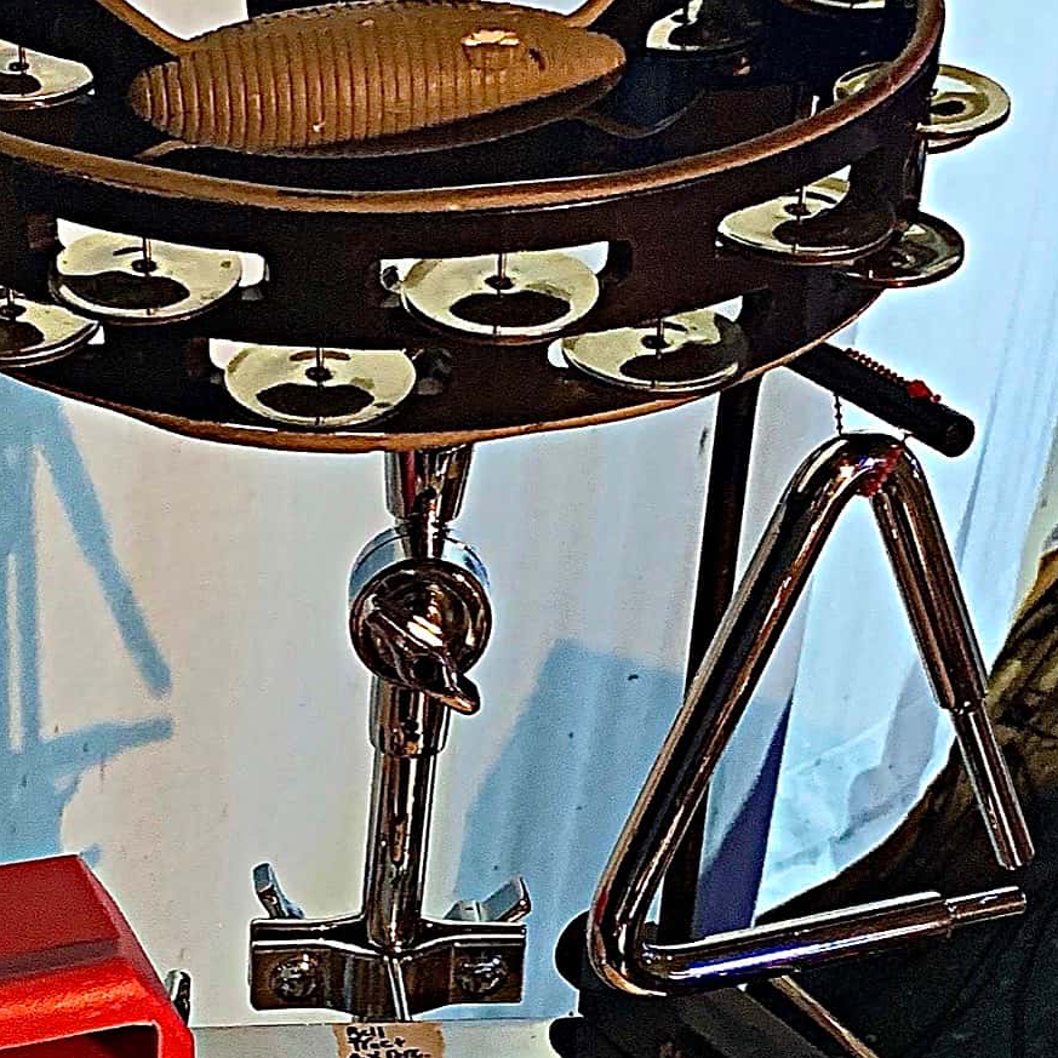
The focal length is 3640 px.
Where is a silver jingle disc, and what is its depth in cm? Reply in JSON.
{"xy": [501, 293], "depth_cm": 88.4}
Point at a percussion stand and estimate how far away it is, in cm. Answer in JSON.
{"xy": [404, 733], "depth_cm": 112.1}
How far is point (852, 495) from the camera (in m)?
1.126
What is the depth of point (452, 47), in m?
0.973
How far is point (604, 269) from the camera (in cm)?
89.7
